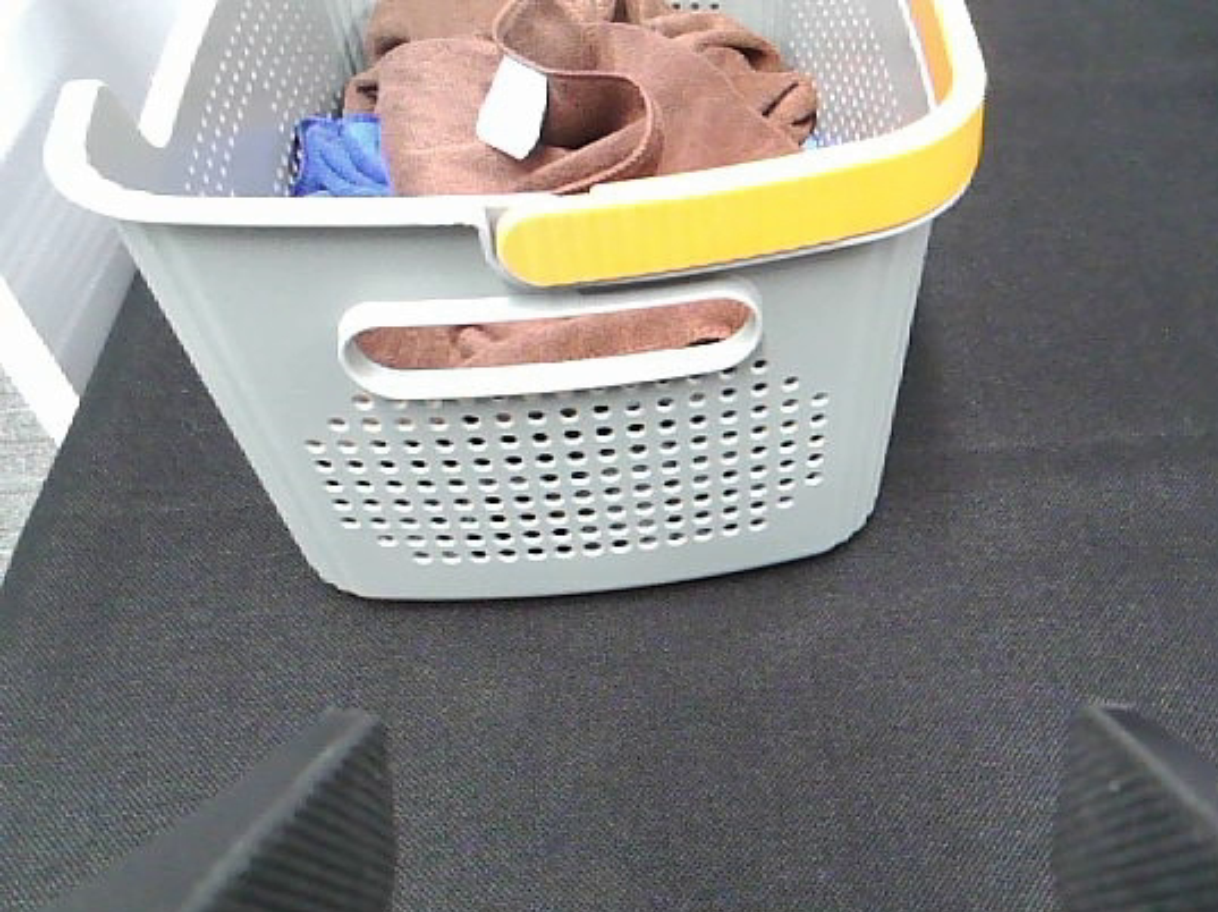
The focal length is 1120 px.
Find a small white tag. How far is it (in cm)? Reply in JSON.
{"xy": [511, 105], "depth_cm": 45.0}
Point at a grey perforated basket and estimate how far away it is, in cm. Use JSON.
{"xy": [568, 454], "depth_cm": 36.2}
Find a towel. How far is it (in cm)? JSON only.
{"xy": [613, 114], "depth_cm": 44.8}
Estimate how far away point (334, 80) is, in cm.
57.7
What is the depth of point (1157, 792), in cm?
9.8
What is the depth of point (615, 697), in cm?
40.1
